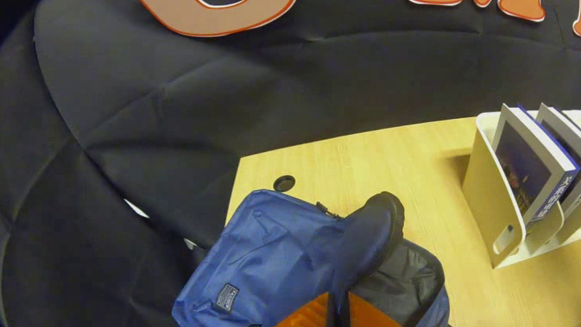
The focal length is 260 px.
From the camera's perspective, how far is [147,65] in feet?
1.47

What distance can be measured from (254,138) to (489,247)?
0.63 meters

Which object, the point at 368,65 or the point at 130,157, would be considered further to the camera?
the point at 130,157

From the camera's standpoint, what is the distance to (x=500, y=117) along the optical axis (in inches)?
11.56

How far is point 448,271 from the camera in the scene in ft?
1.11

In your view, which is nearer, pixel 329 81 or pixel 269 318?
pixel 269 318

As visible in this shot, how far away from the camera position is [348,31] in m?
0.41

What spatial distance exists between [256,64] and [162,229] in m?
0.63

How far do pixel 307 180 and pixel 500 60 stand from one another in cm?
60.3

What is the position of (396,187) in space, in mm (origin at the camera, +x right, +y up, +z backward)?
(230, -57, -509)

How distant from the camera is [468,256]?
34.1 cm

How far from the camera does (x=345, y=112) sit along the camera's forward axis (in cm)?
60.3

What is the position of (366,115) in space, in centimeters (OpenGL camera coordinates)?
(18.8, 14.2, -60.7)

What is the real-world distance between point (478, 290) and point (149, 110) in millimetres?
800

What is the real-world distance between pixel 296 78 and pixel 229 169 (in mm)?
373

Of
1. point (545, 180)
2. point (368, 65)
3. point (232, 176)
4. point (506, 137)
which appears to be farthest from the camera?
point (232, 176)

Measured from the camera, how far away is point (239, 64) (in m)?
0.49

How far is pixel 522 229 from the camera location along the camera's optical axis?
8.77 inches

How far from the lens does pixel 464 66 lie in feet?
1.45

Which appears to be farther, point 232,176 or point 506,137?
point 232,176

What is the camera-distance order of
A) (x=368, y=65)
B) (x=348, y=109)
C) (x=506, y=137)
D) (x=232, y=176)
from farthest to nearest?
(x=232, y=176) > (x=348, y=109) > (x=368, y=65) > (x=506, y=137)

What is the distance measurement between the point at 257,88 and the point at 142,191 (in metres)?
0.47

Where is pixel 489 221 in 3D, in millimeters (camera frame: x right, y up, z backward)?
(346, -107, -330)
